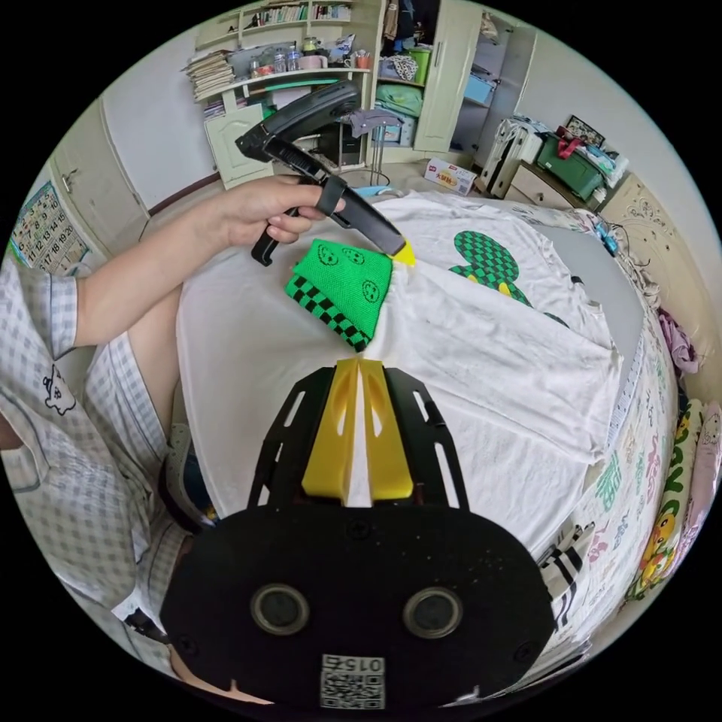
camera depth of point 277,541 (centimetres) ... 4
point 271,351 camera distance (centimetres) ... 24
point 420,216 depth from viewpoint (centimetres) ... 36
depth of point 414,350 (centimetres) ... 24
